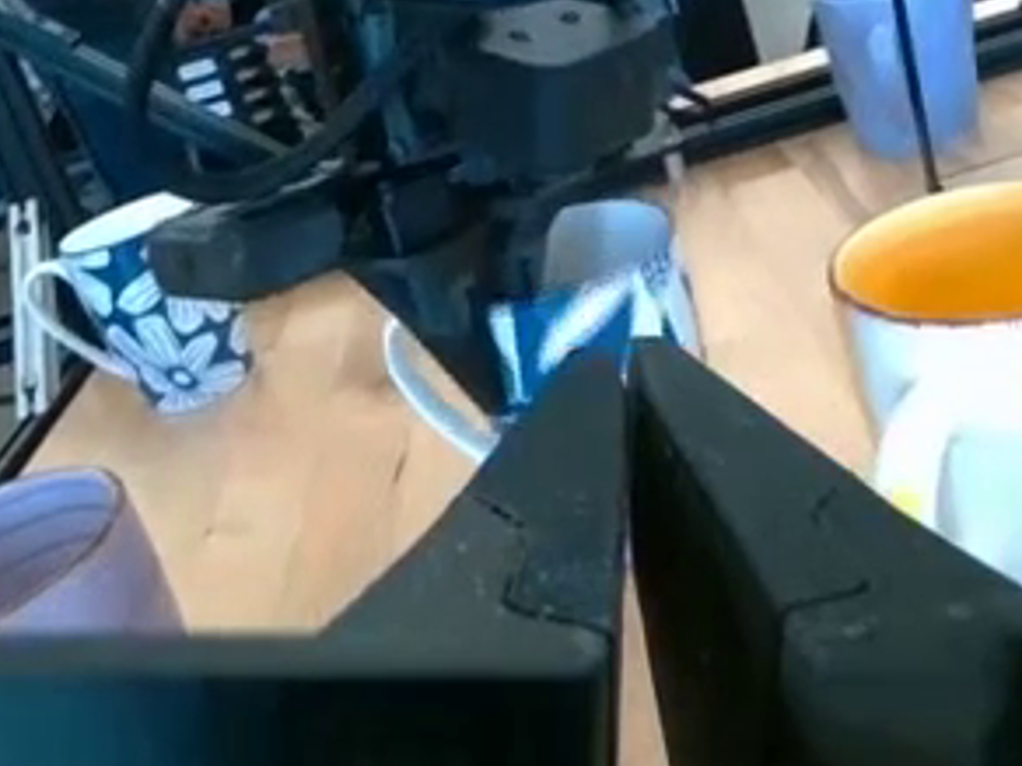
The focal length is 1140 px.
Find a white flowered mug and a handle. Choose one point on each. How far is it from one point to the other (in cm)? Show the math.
White flowered mug: pixel (176, 341), depth: about 61.8 cm
Handle: pixel (99, 358), depth: about 63.7 cm
Offset across the image: about 5.0 cm
Depth offset = 63.7 - 61.8 = 1.9 cm
Straight-line distance = sqrt(offset across the image^2 + depth offset^2) = sqrt(5.0^2 + 1.9^2) = 5.3 cm
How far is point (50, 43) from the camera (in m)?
0.739
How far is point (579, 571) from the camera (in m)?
0.065
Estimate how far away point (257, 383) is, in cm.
64.3
